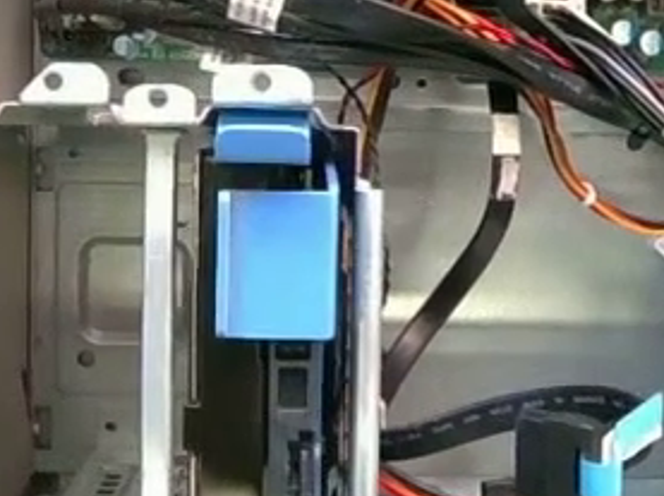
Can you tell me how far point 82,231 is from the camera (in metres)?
0.318

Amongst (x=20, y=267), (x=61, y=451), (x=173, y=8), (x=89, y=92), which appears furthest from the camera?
(x=61, y=451)

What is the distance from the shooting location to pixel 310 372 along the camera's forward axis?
0.175 m

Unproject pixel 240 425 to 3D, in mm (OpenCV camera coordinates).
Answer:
(-17, 32, 175)

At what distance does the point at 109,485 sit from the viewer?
0.298 metres

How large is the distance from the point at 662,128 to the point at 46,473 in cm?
22.3

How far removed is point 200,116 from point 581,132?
191mm

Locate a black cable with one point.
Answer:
(432,39)

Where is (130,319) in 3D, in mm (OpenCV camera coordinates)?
(-68, 24, 322)

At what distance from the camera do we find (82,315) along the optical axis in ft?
1.052

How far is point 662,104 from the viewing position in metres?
0.243

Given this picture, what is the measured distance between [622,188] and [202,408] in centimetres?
20.0

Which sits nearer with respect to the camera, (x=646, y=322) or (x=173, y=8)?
(x=173, y=8)

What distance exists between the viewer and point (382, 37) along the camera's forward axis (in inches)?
9.20

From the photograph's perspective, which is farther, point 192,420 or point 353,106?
point 353,106

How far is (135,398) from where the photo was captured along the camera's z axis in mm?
324

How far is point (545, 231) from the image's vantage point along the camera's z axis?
1.079ft
